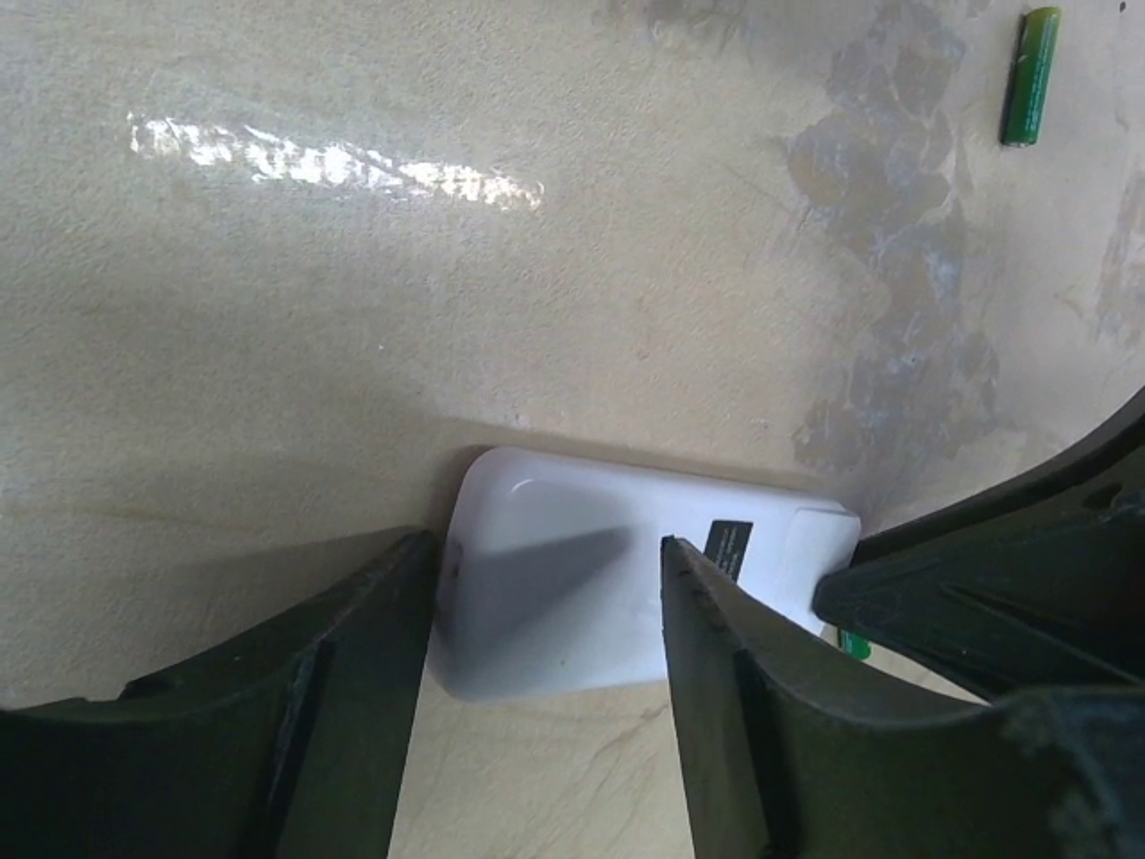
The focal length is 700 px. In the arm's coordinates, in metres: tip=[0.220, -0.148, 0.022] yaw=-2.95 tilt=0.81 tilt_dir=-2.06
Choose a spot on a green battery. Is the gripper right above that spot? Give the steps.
Green battery: at (1031, 93)
Where the gripper would land: (545, 550)
Offset right in the image ~ 0.203 m
Offset up in the image ~ 0.116 m
Image right, in the arm's axes = (cos(yaw), sin(yaw)) = (cos(-2.95), sin(-2.95)) = (-0.982, -0.190)
Image up, in the arm's axes = (-sin(yaw), cos(yaw)) = (0.190, -0.982)
Move = offset right * image right + offset up * image up = 0.203 * (-0.982, -0.190) + 0.116 * (0.190, -0.982) = (-0.177, -0.152) m
Goal = tip + move = (0.220, -0.148) + (-0.177, -0.152) = (0.043, -0.300) m
Distance to move = sqrt((-0.177)**2 + (-0.152)**2) = 0.233 m
Lined up (within 0.02 m)? 0.233 >= 0.02, so no
